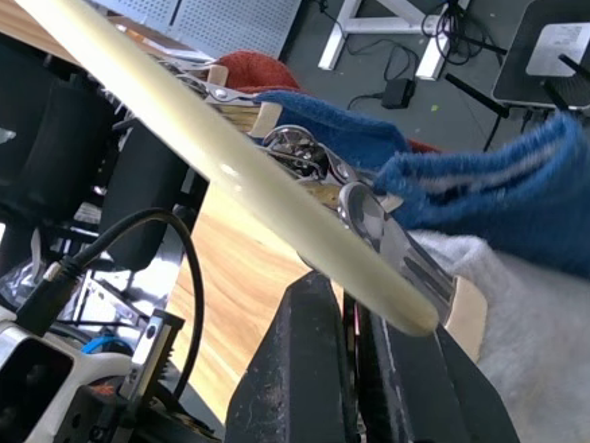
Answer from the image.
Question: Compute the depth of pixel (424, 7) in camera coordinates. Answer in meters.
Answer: 1.476 m.

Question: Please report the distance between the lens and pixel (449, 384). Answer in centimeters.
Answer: Looks like 6.6 cm.

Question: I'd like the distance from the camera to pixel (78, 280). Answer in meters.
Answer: Roughly 0.206 m.

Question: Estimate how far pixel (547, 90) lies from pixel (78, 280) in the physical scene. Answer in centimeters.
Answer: 104.0 cm

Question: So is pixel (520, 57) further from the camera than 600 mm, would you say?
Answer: Yep

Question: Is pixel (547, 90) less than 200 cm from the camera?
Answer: Yep

